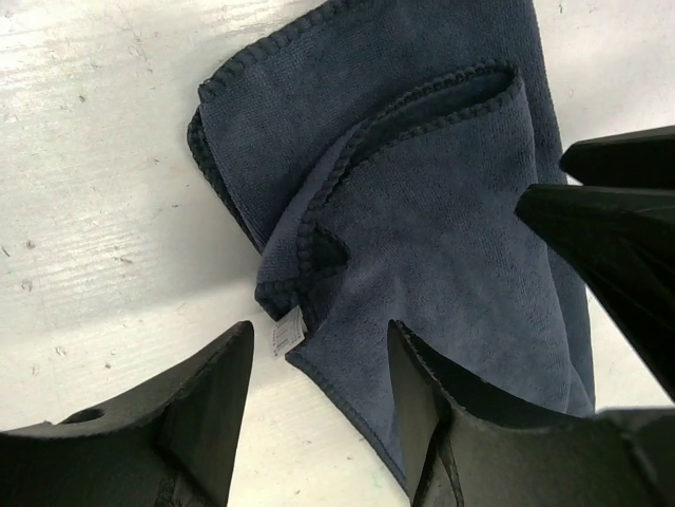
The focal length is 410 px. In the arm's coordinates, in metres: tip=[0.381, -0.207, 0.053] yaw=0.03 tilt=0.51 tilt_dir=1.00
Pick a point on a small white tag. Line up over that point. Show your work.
Small white tag: pixel (287, 333)
Spot straight below the gripper: (315, 312)
Error right in the image ~ -0.009 m
Error up in the image ~ -0.015 m
Image right, in the arm's axes = (cos(yaw), sin(yaw)) = (cos(0.03), sin(0.03)) = (1.000, 0.030)
Image up, in the arm's axes = (-sin(yaw), cos(yaw)) = (-0.030, 1.000)
Move = error right * image right + error up * image up = -0.009 * (1.000, 0.030) + (-0.015) * (-0.030, 1.000) = (-0.009, -0.015) m
New position = tip + move = (0.381, -0.207) + (-0.009, -0.015) = (0.372, -0.222) m
Distance to move = sqrt((-0.009)**2 + (-0.015)**2) = 0.017 m
Lined up to begin with (within 0.02 m)? 0.017 < 0.02, so yes
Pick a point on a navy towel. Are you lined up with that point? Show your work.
Navy towel: pixel (373, 139)
Spot straight below the gripper: (315, 312)
Error right in the image ~ 0.029 m
Error up in the image ~ 0.060 m
Image right, in the arm's axes = (cos(yaw), sin(yaw)) = (cos(0.03), sin(0.03)) = (1.000, 0.030)
Image up, in the arm's axes = (-sin(yaw), cos(yaw)) = (-0.030, 1.000)
Move = error right * image right + error up * image up = 0.029 * (1.000, 0.030) + 0.060 * (-0.030, 1.000) = (0.027, 0.061) m
New position = tip + move = (0.381, -0.207) + (0.027, 0.061) = (0.408, -0.146) m
Distance to move = sqrt(0.027**2 + 0.061**2) = 0.067 m
Lined up (within 0.02 m)? 0.067 >= 0.02, so no
